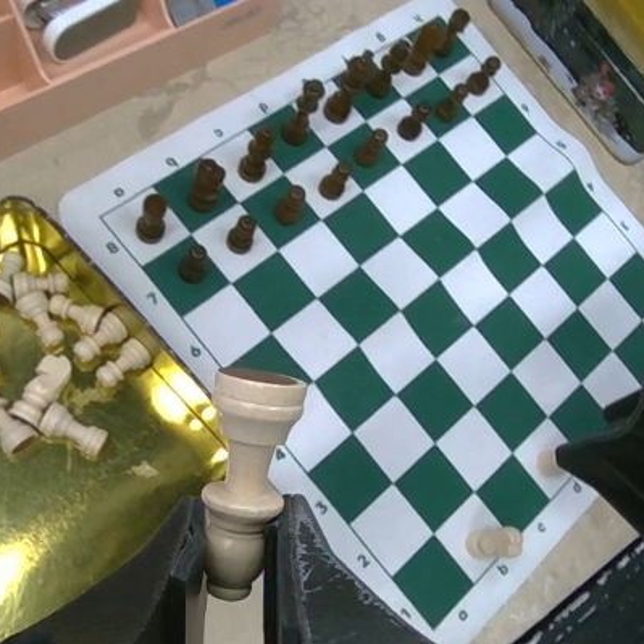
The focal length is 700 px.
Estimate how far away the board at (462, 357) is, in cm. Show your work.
Real size: about 33.1 cm
Edge pixels: (247, 95), (585, 507)
Size in pixels = sqrt((585 - 247)^2 + (507 - 95)^2) = 533 px
Distance = focal length * real size / size in pixels = 700 * 33.1 / 533 = 43.5 cm
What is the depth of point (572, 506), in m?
0.42
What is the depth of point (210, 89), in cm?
43.0
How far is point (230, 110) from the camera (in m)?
0.43
